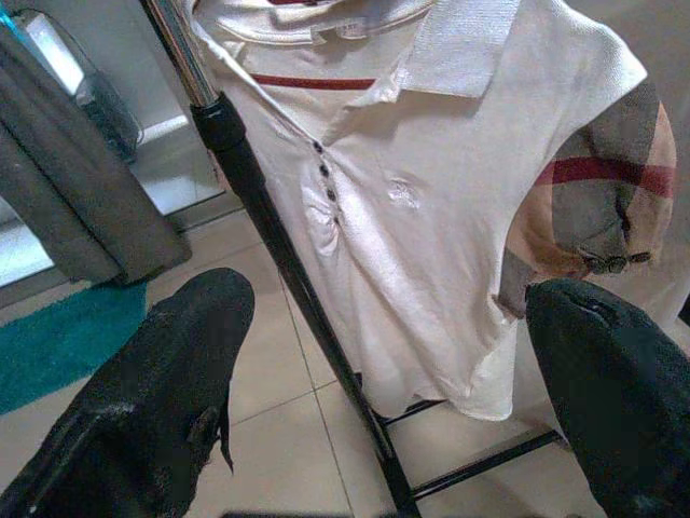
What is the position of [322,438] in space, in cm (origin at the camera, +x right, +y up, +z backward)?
(-6.1, -37.2, -91.7)

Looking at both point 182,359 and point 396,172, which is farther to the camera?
point 396,172

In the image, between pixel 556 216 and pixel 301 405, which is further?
pixel 301 405

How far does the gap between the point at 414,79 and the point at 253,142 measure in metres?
0.17

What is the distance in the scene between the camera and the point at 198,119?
0.28 meters

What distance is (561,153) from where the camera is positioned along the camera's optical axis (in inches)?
10.78

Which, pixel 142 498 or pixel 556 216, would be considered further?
pixel 556 216

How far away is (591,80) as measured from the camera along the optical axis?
23.3cm

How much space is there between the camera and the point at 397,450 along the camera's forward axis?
885 mm

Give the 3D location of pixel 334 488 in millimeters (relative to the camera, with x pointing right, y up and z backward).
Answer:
(-34, -447, -859)

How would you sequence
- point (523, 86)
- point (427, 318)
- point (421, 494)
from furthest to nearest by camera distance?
point (421, 494), point (427, 318), point (523, 86)

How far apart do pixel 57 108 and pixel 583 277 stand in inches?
41.75

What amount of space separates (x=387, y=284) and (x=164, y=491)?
1.232 feet

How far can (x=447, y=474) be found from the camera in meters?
0.83

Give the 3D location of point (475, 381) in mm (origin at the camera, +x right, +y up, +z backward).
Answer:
(145, -142, -514)

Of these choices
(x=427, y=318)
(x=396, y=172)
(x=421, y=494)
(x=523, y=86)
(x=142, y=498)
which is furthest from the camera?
(x=421, y=494)

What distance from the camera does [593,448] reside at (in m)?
0.08

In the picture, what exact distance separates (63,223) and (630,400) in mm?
1257

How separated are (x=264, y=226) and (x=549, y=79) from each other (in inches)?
9.03

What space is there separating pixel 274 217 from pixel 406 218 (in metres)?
0.11

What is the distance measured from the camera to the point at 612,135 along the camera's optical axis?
0.25 meters

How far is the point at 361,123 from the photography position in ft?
1.05

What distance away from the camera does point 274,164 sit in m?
0.39
